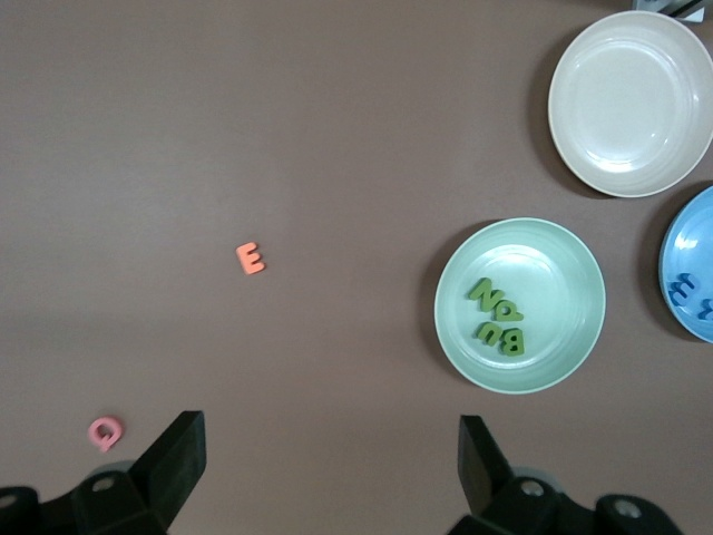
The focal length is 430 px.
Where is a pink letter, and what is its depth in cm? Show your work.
Pixel: (106, 431)
Edges: (93, 444), (118, 419)
Apparent span = sqrt((118 - 93)**2 + (444 - 419)**2) = 35 px
Real span ~ 3.9 cm
Distance from the camera = focal length * real span / apparent span = 430 * 3.9 / 35 = 47.9 cm
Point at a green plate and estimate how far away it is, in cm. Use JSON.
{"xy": [457, 301], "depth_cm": 49.2}
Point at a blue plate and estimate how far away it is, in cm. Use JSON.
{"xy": [672, 262], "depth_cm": 50.5}
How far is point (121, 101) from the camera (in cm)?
44.9
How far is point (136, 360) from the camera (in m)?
0.47
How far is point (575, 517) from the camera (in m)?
0.10
